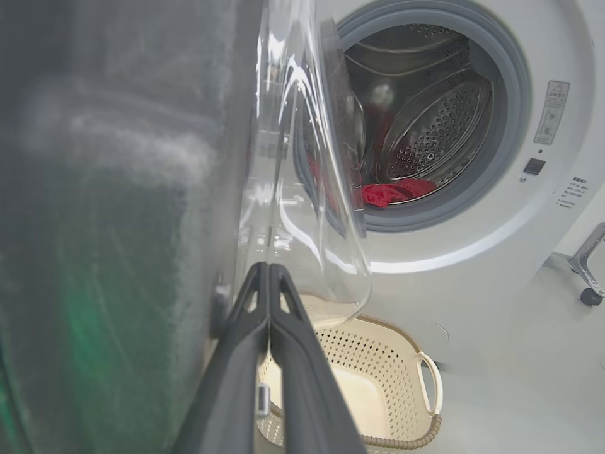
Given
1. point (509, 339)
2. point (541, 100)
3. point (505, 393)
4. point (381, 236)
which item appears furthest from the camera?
point (509, 339)

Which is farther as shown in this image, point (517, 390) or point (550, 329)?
point (550, 329)

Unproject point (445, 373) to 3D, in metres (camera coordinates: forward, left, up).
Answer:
(0.687, -0.318, -0.327)

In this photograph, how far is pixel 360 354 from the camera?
608 millimetres

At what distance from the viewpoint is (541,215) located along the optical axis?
47.4 cm

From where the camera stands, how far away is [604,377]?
30.97 inches

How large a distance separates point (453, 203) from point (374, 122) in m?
0.376

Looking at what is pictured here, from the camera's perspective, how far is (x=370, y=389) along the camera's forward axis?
60.1 centimetres

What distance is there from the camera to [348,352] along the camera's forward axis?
2.006 feet

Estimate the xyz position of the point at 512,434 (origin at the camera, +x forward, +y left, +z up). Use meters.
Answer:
(0.597, -0.412, -0.407)

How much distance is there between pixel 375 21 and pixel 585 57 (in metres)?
0.250

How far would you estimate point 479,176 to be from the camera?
47.5cm

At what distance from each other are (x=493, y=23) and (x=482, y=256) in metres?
0.328

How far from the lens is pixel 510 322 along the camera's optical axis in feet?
2.919

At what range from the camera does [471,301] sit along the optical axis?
57.1cm

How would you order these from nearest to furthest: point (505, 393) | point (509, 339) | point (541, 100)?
point (541, 100) < point (505, 393) < point (509, 339)

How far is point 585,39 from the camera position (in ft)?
1.217

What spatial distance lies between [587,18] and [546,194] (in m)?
0.217

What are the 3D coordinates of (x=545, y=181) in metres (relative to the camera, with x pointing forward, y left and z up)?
(0.465, -0.347, 0.064)

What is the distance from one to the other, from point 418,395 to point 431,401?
15.8 centimetres

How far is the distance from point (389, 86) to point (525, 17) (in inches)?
14.82
